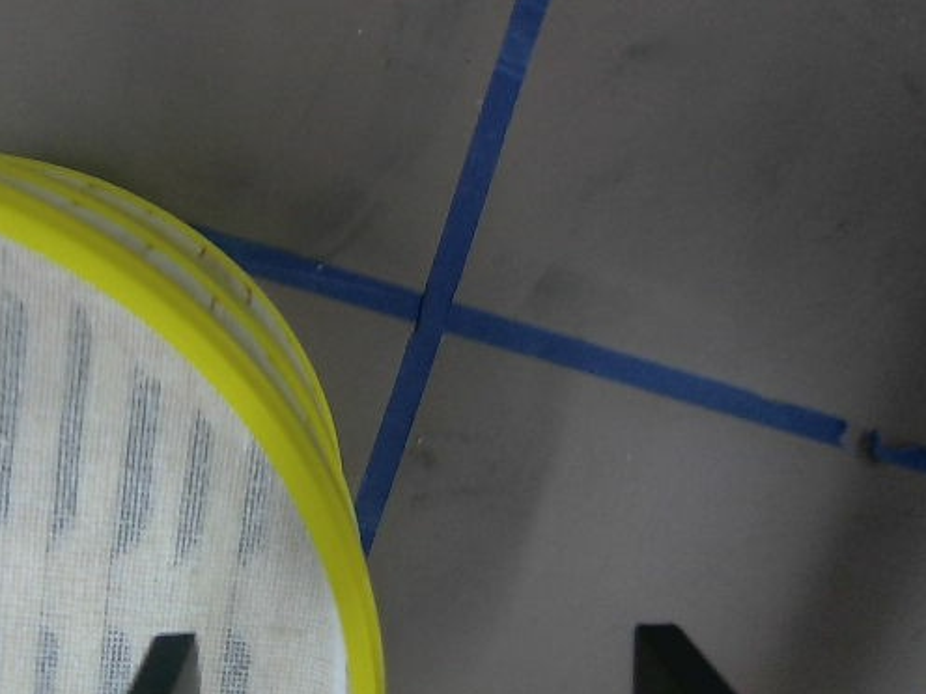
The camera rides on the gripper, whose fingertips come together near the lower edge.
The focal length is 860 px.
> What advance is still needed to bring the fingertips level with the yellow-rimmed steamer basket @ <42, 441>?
About 2.7 centimetres along the axis.
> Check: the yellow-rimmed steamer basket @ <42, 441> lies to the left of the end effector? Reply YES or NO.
YES.
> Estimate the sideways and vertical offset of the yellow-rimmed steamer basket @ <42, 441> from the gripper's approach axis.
Go 7.7 centimetres left and 3.6 centimetres up.
